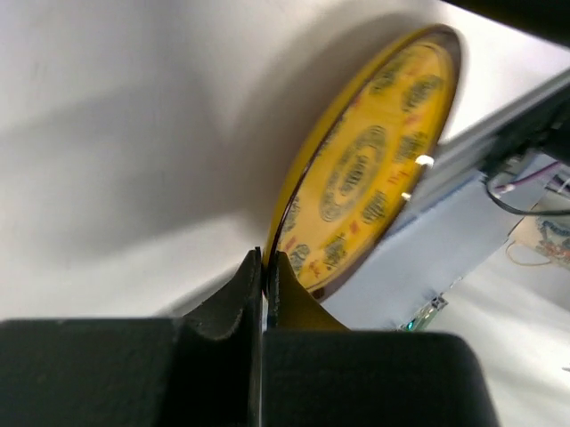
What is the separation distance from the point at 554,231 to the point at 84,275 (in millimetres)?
881

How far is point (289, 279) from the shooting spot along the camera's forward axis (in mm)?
107

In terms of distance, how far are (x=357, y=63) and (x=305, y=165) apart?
5.9cm

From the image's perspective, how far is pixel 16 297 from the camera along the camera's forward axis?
122 millimetres

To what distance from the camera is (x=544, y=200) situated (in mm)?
734

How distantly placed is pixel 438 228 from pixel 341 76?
28.8 centimetres

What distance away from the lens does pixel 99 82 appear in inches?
3.67

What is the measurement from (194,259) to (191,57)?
9.5 cm

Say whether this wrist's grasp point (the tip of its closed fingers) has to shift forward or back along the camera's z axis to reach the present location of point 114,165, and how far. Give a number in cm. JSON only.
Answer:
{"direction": "back", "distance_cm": 3.8}

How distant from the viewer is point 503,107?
277mm

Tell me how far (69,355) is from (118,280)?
12.6 cm

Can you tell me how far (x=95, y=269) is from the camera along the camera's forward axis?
13.5cm

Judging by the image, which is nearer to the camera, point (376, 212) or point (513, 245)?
point (376, 212)

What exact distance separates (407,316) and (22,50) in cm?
69.4

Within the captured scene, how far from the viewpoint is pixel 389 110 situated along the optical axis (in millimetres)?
171

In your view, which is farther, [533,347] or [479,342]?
[479,342]

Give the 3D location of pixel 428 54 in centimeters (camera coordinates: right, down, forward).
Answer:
(6.5, -7.2, 15.4)

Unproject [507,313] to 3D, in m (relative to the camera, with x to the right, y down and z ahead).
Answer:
(0.693, 0.304, 1.070)

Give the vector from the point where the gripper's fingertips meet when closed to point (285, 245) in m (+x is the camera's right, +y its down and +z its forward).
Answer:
(0.007, -0.004, 0.012)

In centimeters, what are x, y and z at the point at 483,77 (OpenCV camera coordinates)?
(12.9, -8.9, 22.3)

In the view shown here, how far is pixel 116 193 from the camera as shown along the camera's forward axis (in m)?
0.118

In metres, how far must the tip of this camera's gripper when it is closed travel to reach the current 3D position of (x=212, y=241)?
0.033

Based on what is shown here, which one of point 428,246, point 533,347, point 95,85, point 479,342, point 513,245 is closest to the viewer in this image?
point 95,85

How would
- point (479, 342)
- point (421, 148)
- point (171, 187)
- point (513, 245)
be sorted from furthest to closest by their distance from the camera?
point (479, 342) → point (513, 245) → point (421, 148) → point (171, 187)

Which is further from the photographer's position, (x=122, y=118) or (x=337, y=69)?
(x=337, y=69)

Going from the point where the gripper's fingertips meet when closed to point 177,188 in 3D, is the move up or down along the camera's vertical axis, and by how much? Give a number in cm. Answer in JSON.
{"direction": "up", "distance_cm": 2.8}

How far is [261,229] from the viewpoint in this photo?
0.184 m
